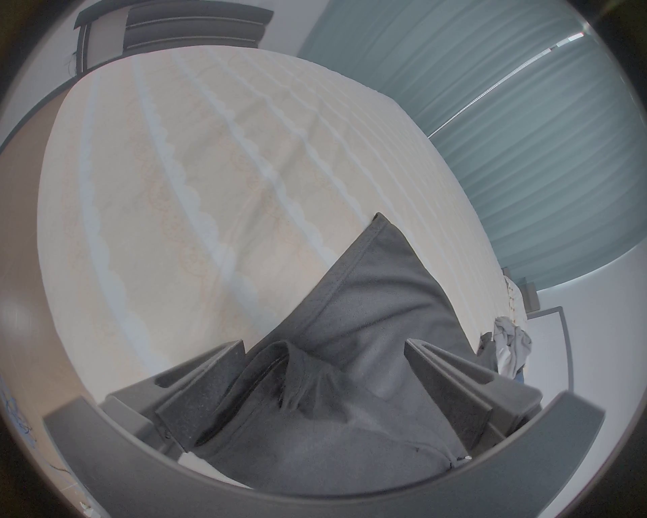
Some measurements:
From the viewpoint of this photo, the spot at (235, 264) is 0.116 m away.
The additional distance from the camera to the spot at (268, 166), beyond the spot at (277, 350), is 0.047 m.
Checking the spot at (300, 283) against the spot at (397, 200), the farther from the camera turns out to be the spot at (397, 200).
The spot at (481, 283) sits 0.441 m from the camera.
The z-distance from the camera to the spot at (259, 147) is 0.159 m.
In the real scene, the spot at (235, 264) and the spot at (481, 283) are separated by 0.667 m, point to point.
